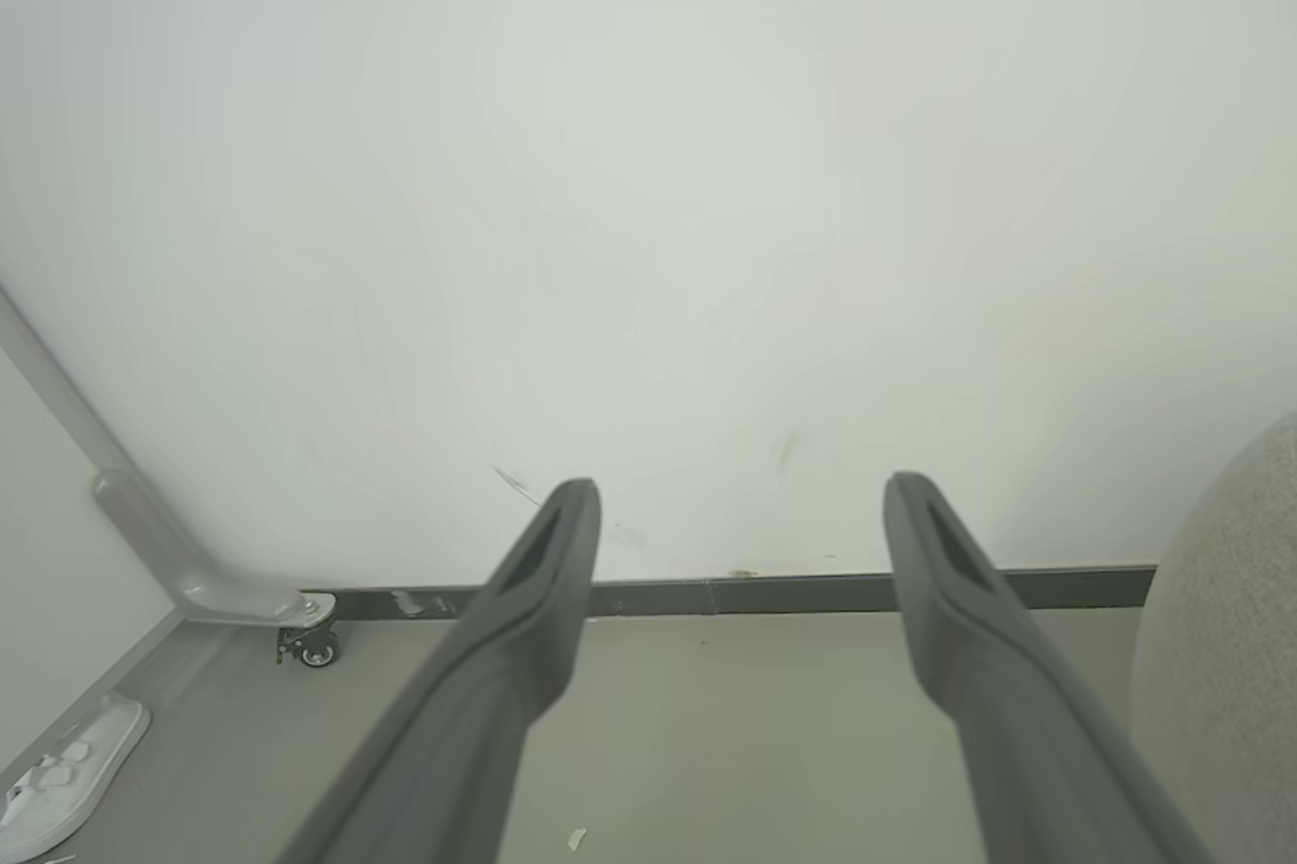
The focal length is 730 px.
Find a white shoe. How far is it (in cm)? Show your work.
Position in the image: (57, 790)
Edges: (44, 757), (94, 808)
Size in the image = sqrt((94 - 44)^2 + (808 - 757)^2) = 71 px
Physical size: about 6.9 cm
Depth = focal length * physical size / size in the image = 730 * 6.9 / 71 = 70.9 cm
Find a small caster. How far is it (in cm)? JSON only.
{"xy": [312, 649], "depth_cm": 78.2}
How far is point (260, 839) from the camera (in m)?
0.627
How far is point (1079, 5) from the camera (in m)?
0.372
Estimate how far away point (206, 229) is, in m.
0.574
